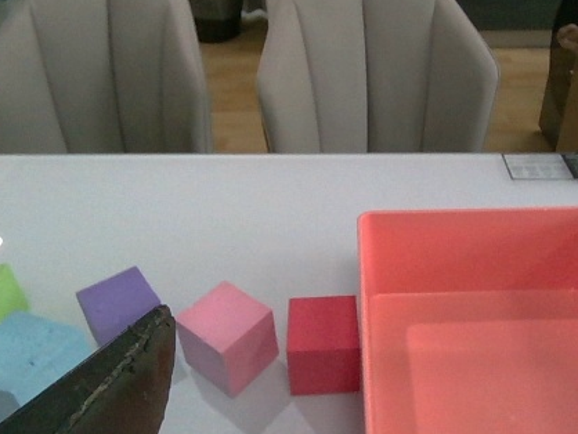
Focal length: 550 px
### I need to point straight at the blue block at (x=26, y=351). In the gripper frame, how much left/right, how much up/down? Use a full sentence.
In the tool frame, pointing the fingers straight at the blue block at (x=26, y=351) calls for a shift of 26.7 cm left and 24.8 cm down.

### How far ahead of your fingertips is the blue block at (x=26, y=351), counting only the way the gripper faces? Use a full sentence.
For the fingertips to be even with the blue block at (x=26, y=351), the arm must advance 23.3 cm.

